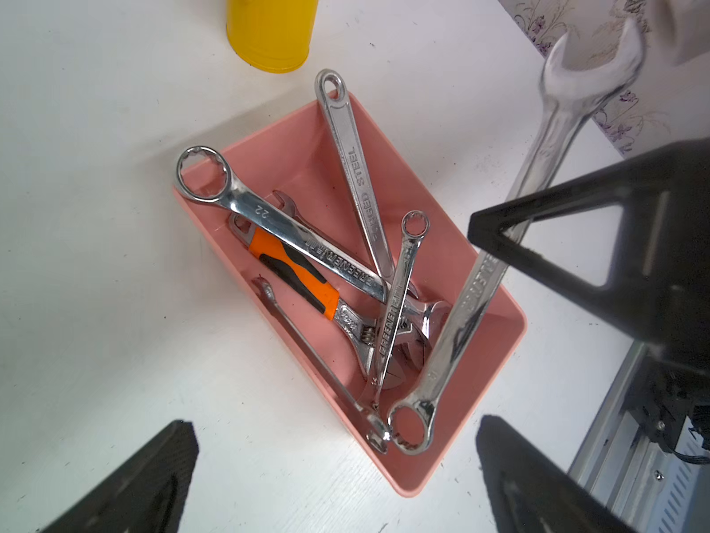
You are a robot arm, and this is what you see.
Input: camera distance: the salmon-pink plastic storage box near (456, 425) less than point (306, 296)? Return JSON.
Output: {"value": true}
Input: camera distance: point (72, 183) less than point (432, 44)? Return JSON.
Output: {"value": true}
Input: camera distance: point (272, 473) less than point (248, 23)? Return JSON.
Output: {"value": true}
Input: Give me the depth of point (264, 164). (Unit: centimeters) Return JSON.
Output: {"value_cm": 24.6}
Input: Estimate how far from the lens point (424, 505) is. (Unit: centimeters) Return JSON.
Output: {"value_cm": 26.3}
